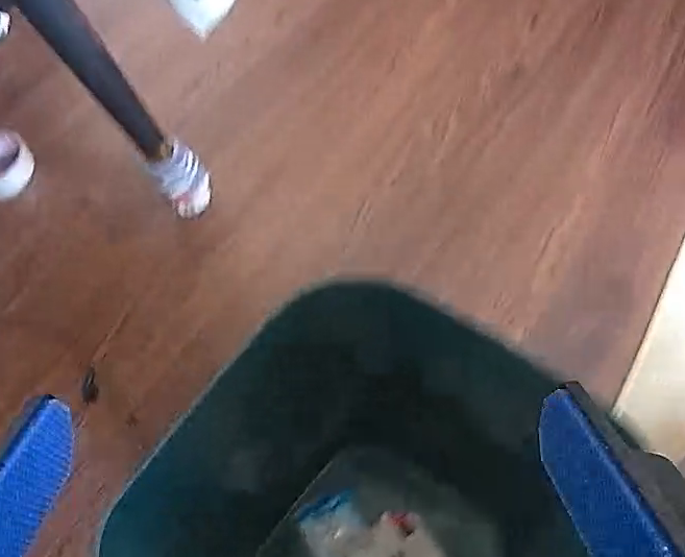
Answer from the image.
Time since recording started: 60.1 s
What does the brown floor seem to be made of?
It seems to be made of wood or a wood-look material, with a visible grain.
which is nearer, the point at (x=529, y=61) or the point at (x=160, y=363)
The point at (x=160, y=363).
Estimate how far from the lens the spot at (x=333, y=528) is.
20.2 inches.
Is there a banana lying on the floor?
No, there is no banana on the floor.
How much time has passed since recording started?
60.1 s have passed since recording started.
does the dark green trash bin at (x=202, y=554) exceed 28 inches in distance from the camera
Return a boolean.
False
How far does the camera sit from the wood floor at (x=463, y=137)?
28.7 inches.
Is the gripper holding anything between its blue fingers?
No, the blue fingers are wide apart with nothing gripped between them.
